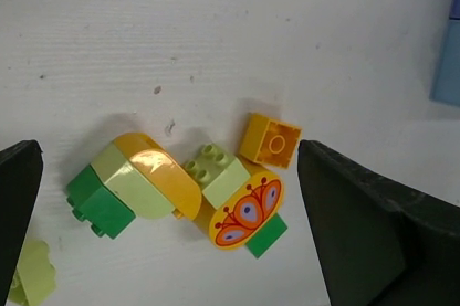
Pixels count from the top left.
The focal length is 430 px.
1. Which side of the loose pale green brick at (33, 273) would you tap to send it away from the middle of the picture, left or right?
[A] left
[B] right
B
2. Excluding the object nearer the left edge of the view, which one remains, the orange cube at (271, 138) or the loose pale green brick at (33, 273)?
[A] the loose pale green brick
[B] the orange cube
B
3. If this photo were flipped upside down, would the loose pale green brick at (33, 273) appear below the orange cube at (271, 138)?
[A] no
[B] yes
A
